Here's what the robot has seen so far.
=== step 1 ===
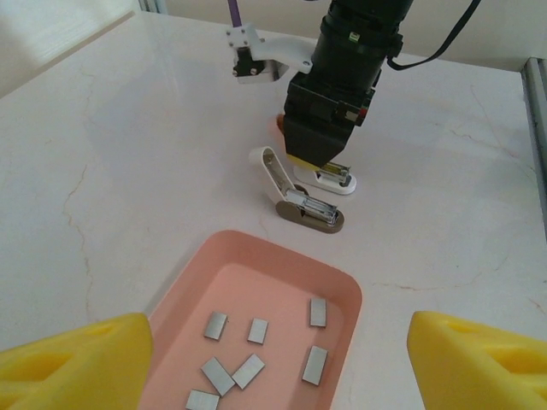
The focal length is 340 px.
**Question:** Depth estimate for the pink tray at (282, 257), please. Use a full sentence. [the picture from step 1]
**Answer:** The camera is separated from the pink tray at (282, 257) by 27.2 cm.

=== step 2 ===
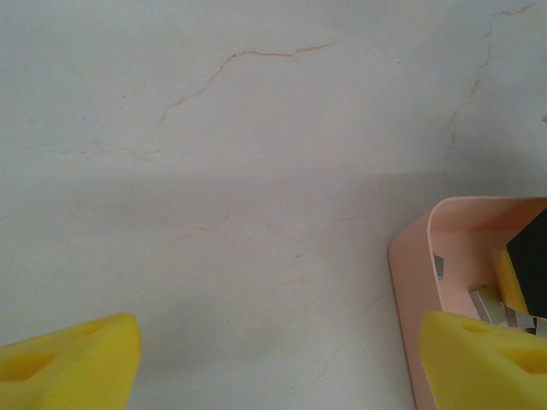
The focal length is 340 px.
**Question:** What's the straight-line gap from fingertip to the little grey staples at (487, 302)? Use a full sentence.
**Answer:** The straight-line distance between the gripper tips and the little grey staples at (487, 302) is 15.3 cm.

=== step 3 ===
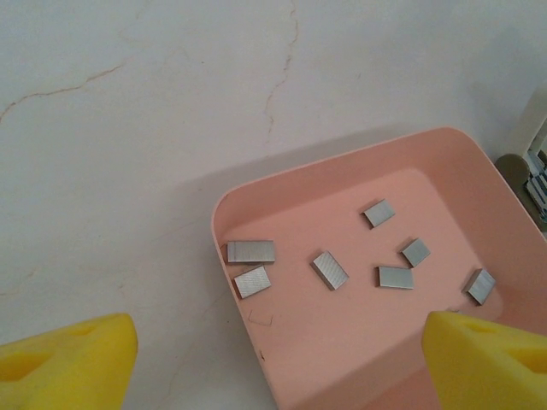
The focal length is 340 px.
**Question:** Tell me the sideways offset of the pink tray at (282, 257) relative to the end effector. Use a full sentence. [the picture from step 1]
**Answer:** Compared with the fingertips, the pink tray at (282, 257) sits off to the side by 0.4 cm right.

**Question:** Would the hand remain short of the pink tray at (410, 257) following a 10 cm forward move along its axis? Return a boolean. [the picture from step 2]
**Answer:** false

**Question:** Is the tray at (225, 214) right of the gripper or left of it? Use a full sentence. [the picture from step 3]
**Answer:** To center on the tray at (225, 214), the arm must translate left.

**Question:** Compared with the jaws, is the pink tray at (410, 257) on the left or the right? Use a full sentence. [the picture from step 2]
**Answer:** With respect to the fingers, the pink tray at (410, 257) is located on the right.

